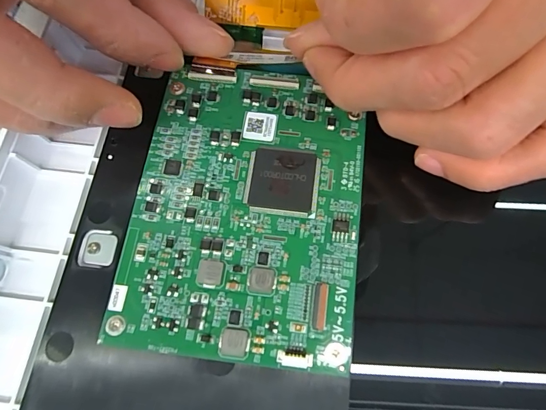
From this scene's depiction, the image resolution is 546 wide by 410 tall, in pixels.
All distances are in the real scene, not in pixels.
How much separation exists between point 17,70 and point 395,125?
0.099m

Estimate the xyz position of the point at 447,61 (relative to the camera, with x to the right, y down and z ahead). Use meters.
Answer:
(0.040, -0.033, 0.083)

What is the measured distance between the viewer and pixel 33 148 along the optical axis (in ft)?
0.431

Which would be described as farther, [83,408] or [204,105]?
[204,105]

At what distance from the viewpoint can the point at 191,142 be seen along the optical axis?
0.124m

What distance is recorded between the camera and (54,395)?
0.343 feet

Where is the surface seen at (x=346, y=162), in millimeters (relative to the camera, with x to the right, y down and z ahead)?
(24, -14, 119)

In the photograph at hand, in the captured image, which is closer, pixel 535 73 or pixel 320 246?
pixel 535 73

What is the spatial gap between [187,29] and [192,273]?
0.077 meters

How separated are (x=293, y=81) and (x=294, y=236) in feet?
0.182

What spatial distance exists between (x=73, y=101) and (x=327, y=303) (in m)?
0.088

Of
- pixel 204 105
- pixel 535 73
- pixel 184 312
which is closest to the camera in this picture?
pixel 535 73

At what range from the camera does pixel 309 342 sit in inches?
4.03

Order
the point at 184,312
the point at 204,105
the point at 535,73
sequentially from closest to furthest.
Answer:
the point at 535,73
the point at 184,312
the point at 204,105

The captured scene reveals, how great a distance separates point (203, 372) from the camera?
0.105m

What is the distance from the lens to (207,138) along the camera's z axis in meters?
0.124

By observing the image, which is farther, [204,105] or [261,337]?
[204,105]

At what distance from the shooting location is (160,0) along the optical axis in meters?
0.117

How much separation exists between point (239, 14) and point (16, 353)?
13.9cm

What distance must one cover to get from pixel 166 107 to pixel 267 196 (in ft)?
0.158

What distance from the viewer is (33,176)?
13.0 cm

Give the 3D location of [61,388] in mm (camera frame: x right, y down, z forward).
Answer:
(-58, 51, 105)

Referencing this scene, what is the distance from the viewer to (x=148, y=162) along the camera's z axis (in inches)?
4.80
